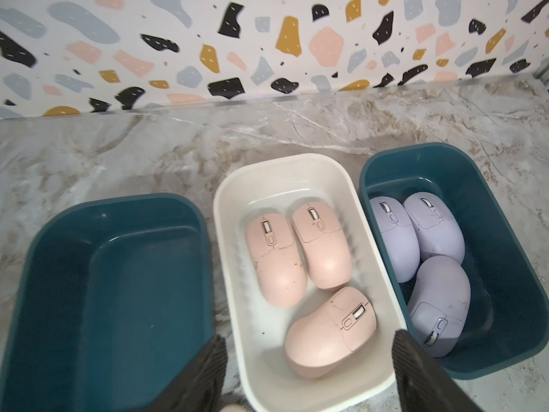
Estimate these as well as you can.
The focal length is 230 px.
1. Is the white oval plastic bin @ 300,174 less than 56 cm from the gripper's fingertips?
Yes
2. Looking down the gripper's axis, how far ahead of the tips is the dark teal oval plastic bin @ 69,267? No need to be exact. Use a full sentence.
The dark teal oval plastic bin @ 69,267 lies ahead of the gripper tips, along the gripper axis, by 14 cm.
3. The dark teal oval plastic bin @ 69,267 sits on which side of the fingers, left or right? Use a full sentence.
Compared with the jaws, the dark teal oval plastic bin @ 69,267 is off to the left.
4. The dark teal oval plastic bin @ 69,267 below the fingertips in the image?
No.
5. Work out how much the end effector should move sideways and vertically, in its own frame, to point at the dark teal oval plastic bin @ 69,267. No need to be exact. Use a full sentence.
Aligning the claw with the dark teal oval plastic bin @ 69,267 in gripper coordinates takes 25 cm left and 7 cm down.
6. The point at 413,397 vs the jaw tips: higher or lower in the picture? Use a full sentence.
In the picture, the point at 413,397 appears lower than the jaw tips.
